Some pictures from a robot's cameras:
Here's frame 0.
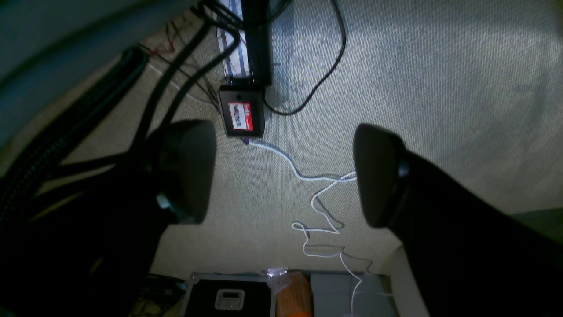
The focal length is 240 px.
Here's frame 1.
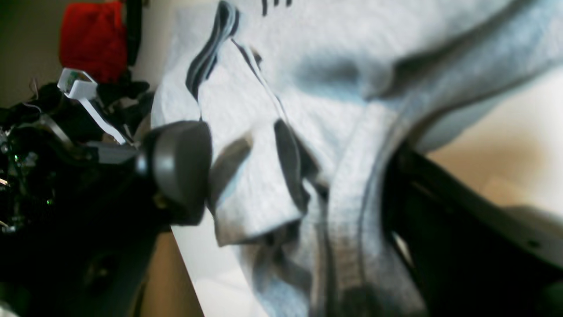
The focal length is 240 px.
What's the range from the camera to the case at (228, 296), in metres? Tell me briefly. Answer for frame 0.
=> Close to 1.110 meters.
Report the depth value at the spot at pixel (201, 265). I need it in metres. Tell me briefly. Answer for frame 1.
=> Close to 0.226 meters.
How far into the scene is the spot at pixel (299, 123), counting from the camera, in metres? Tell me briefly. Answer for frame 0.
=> Looks like 0.570 meters.
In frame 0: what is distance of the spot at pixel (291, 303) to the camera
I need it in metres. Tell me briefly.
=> 1.061 meters.
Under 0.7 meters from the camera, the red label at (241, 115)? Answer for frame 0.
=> yes
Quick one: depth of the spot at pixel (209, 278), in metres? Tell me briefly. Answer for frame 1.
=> Approximately 0.214 meters.
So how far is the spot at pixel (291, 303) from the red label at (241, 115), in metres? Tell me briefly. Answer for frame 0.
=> That's roughly 0.925 meters.
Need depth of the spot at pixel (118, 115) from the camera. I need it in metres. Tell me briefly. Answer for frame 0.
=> It's roughly 0.579 meters from the lens.
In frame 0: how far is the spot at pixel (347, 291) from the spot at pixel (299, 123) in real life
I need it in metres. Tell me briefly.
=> roughly 0.895 meters
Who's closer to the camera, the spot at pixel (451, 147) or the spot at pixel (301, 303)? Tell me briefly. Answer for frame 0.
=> The spot at pixel (451, 147) is closest.
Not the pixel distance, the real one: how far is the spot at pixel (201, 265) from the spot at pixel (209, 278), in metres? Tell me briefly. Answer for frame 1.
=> It's about 0.016 meters.
